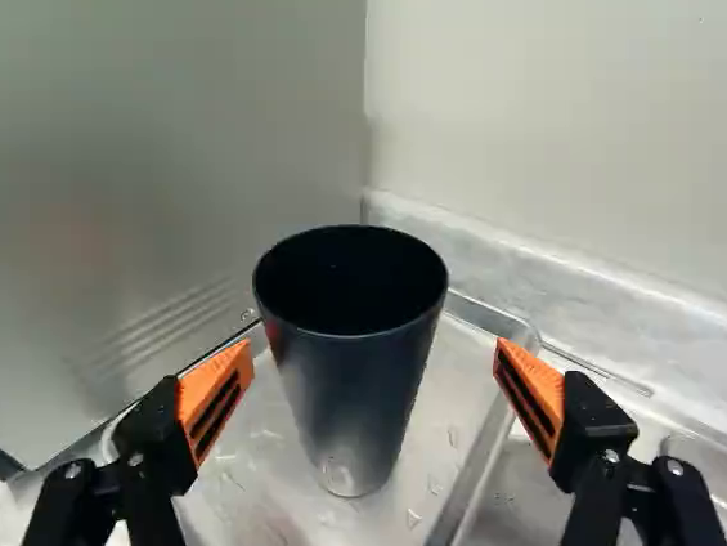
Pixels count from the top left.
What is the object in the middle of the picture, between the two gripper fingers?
A dark, empty cup
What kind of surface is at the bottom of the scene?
It is a shiny, silvery surface with raised edges and what look like drops of water on it.
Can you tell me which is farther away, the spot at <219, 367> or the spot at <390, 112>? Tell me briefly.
The spot at <390, 112>, it's more distant.
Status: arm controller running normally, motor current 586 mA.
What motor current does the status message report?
The status message reports a motor current of 586 mA.
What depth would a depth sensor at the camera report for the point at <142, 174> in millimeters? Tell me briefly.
Estimated at 182 mm.
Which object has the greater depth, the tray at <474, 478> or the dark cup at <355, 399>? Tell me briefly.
The tray lies farther out.
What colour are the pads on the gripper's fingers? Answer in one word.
Orange
